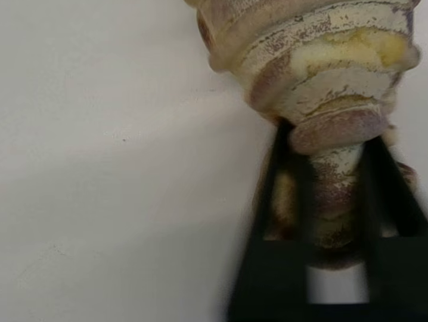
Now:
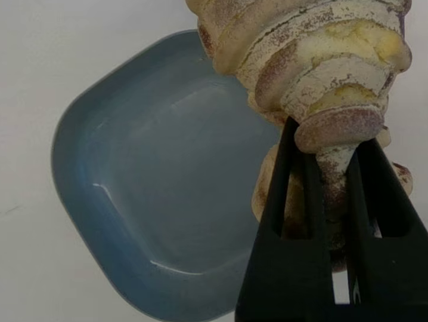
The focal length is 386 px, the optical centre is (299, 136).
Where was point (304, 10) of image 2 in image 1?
moved
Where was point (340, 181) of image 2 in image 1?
on the gripper
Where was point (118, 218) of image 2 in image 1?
out of view
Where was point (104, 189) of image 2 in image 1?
out of view
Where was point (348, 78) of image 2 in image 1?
moved
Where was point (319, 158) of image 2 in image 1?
on the gripper
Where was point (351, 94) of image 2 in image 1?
moved
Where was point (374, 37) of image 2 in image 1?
moved
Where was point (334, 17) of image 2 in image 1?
moved
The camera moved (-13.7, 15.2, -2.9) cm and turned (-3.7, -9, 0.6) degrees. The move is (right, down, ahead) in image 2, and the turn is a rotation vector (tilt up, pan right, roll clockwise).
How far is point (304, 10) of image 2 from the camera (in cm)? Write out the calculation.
Same point in image 1: it moved, so can't triangulate
Depth by eye ≈ 9.3 cm
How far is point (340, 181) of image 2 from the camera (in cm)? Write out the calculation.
Same point in image 1: it moves with the camera, so can't triangulate
Depth by eye ≈ 9.7 cm
